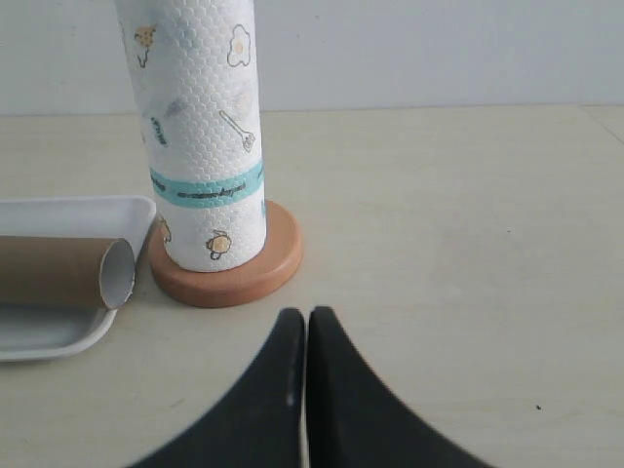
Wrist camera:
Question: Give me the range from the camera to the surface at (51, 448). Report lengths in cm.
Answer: 27.7 centimetres

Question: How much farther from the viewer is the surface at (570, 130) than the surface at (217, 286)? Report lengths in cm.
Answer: 24.6 centimetres

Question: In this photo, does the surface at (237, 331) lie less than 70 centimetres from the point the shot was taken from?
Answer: yes

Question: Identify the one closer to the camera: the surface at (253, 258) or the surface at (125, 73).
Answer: the surface at (253, 258)

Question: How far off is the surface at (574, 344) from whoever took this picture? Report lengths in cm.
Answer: 32.9 centimetres

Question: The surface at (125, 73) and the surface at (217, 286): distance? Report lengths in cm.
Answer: 41.1 centimetres

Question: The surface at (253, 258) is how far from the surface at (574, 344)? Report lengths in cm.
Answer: 23.6 centimetres

